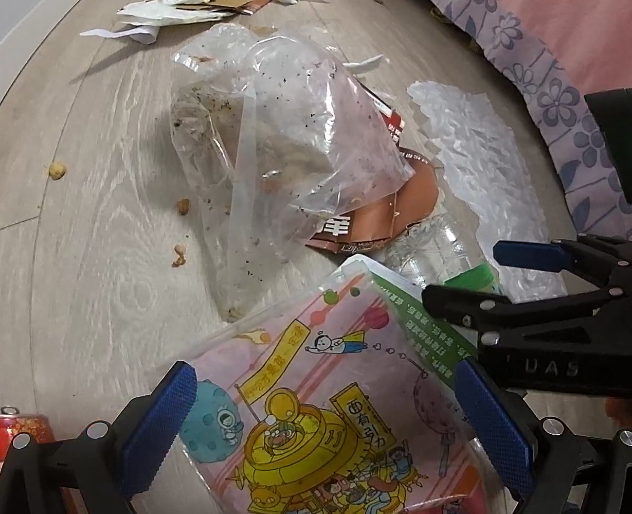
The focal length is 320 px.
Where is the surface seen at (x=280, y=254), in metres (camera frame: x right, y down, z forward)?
(-0.020, -0.001, 0.178)

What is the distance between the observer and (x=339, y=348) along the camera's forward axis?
6.47 inches

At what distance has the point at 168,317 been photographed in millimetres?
191

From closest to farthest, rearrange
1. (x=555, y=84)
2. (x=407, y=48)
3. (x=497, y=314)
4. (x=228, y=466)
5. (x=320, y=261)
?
(x=497, y=314), (x=228, y=466), (x=320, y=261), (x=555, y=84), (x=407, y=48)

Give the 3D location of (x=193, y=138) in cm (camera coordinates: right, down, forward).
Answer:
(-7.6, -7.4, 17.8)

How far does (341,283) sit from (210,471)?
140 mm

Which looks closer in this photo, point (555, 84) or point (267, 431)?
point (267, 431)

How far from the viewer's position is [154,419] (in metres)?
0.078

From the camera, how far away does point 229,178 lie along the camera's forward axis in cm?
18.1

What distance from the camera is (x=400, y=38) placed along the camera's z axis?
0.414 meters

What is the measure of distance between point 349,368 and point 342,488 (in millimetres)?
67

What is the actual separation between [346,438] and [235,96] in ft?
0.669

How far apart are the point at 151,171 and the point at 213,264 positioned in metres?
0.104

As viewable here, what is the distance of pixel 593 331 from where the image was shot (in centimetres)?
7.5

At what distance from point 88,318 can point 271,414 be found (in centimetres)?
14.5

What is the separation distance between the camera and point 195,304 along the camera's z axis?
19.8 cm

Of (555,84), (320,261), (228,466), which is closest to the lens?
(228,466)

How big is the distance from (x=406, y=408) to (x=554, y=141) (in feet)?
1.392

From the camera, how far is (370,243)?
0.744ft

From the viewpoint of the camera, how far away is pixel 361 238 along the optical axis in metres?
0.229

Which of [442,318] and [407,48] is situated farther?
[407,48]

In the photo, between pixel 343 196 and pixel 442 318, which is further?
pixel 343 196

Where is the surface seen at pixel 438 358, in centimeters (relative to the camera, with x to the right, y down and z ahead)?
(6.6, 5.4, 15.6)
